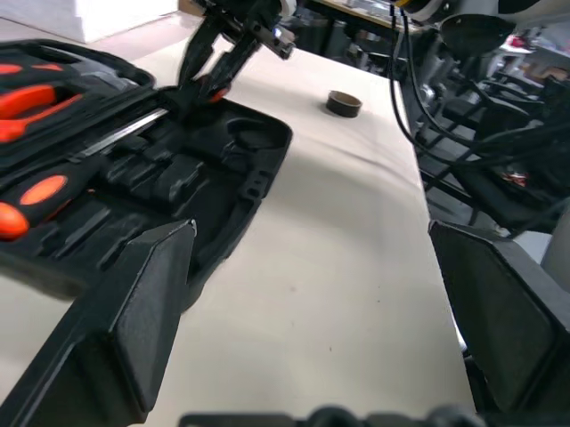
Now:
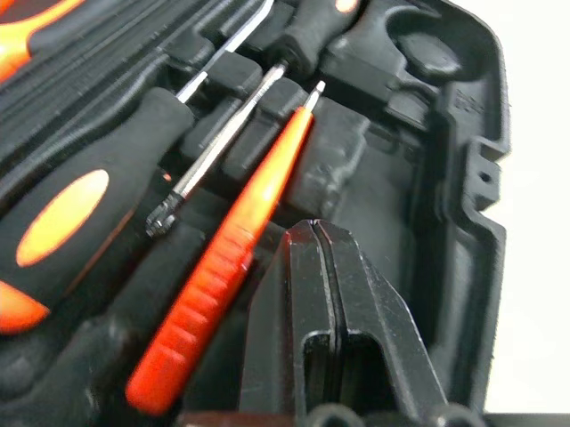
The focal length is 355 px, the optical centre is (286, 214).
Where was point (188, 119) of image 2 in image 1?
[105, 161]
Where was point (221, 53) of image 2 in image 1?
[127, 136]
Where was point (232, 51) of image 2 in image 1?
[134, 134]
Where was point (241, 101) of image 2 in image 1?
[136, 155]
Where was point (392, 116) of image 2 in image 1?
[226, 166]
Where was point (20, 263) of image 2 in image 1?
[14, 202]
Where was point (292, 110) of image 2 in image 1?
[161, 158]
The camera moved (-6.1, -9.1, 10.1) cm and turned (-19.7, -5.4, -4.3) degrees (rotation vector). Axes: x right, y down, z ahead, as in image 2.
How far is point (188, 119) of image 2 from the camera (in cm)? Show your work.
Same point in image 1: (105, 161)
Lens distortion: small
Corrected for the turn = (105, 161) rotated by (19.7, 5.4, 4.3) degrees = (136, 15)
Parallax in y = 15 - 119 = -104 px
Pixels from centre = 15 - 214 = -199 px
Depth = (focal length · move down - pixels from centre · move ahead) / parallax = (355 · (-9.1) - (-199) · 10.1) / (-104) = (-3230.5 - (-2009.9)) / (-104) = -1220.6 / (-104) = 11.7 cm
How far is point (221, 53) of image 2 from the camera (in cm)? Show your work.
Same point in image 1: (127, 136)
Lens distortion: small
Corrected for the turn = (127, 136) rotated by (19.7, 5.4, 4.3) degrees = (157, -15)
Parallax in y = -15 - 53 = -68 px
Pixels from centre = -15 - 214 = -229 px
Depth = (focal length · move down - pixels from centre · move ahead) / parallax = (355 · (-9.1) - (-229) · 10.1) / (-68) = (-3230.5 - (-2312.9)) / (-68) = -917.6 / (-68) = 13.5 cm
